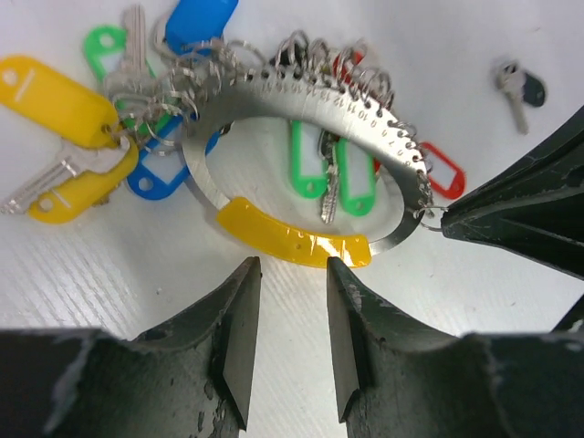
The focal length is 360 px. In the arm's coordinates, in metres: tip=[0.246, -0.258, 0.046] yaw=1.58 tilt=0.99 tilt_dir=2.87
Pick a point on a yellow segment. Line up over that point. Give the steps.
Yellow segment: pixel (278, 239)
Spot straight below the gripper: (275, 261)
Gap right in the picture ≈ 0.001 m
Gap up in the picture ≈ 0.010 m
Picture right, in the arm's axes = (cos(yaw), sin(yaw)) = (cos(1.58), sin(1.58)) = (-0.009, 1.000)
Picture up, in the arm's axes = (-sin(yaw), cos(yaw)) = (-1.000, -0.009)
Move = gap right * picture right + gap up * picture up = 0.001 * (-0.009, 1.000) + 0.010 * (-1.000, -0.009) = (-0.010, 0.001) m
New position = tip + move = (0.246, -0.258) + (-0.010, 0.001) = (0.236, -0.257) m
Distance to move = sqrt((-0.010)^2 + 0.001^2) = 0.010 m
Lined up before moving (within 0.02 m)? 0.010 < 0.02, so yes
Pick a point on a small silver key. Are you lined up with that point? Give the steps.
Small silver key: pixel (74, 160)
Spot straight below the gripper: (275, 261)
Gap right in the picture ≈ -0.085 m
Gap up in the picture ≈ 0.044 m
Picture right, in the arm's axes = (cos(yaw), sin(yaw)) = (cos(1.58), sin(1.58)) = (-0.009, 1.000)
Picture up, in the arm's axes = (-sin(yaw), cos(yaw)) = (-1.000, -0.009)
Move = gap right * picture right + gap up * picture up = -0.085 * (-0.009, 1.000) + 0.044 * (-1.000, -0.009) = (-0.043, -0.085) m
New position = tip + move = (0.246, -0.258) + (-0.043, -0.085) = (0.203, -0.343) m
Distance to move = sqrt((-0.043)^2 + (-0.085)^2) = 0.095 m
Lined up (within 0.02 m)? 0.095 >= 0.02, so no
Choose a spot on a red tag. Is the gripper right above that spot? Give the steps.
Red tag: pixel (447, 177)
Spot straight below the gripper: (275, 261)
Gap right in the picture ≈ 0.122 m
Gap up in the picture ≈ 0.049 m
Picture right, in the arm's axes = (cos(yaw), sin(yaw)) = (cos(1.58), sin(1.58)) = (-0.009, 1.000)
Picture up, in the arm's axes = (-sin(yaw), cos(yaw)) = (-1.000, -0.009)
Move = gap right * picture right + gap up * picture up = 0.122 * (-0.009, 1.000) + 0.049 * (-1.000, -0.009) = (-0.050, 0.122) m
New position = tip + move = (0.246, -0.258) + (-0.050, 0.122) = (0.196, -0.136) m
Distance to move = sqrt((-0.050)^2 + 0.122^2) = 0.132 m
Lined up (within 0.02 m)? 0.132 >= 0.02, so no
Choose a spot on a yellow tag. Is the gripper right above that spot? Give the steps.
Yellow tag: pixel (59, 205)
Spot straight below the gripper: (275, 261)
Gap right in the picture ≈ -0.090 m
Gap up in the picture ≈ 0.025 m
Picture right, in the arm's axes = (cos(yaw), sin(yaw)) = (cos(1.58), sin(1.58)) = (-0.009, 1.000)
Picture up, in the arm's axes = (-sin(yaw), cos(yaw)) = (-1.000, -0.009)
Move = gap right * picture right + gap up * picture up = -0.090 * (-0.009, 1.000) + 0.025 * (-1.000, -0.009) = (-0.024, -0.090) m
New position = tip + move = (0.246, -0.258) + (-0.024, -0.090) = (0.222, -0.348) m
Distance to move = sqrt((-0.024)^2 + (-0.090)^2) = 0.093 m
Lined up (within 0.02 m)? 0.093 >= 0.02, so no
